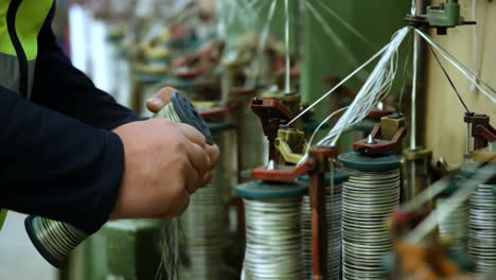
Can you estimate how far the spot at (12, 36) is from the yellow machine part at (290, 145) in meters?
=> 0.41 m
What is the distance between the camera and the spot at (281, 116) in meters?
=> 1.70 m
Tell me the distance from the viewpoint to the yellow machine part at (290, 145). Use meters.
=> 1.62 m
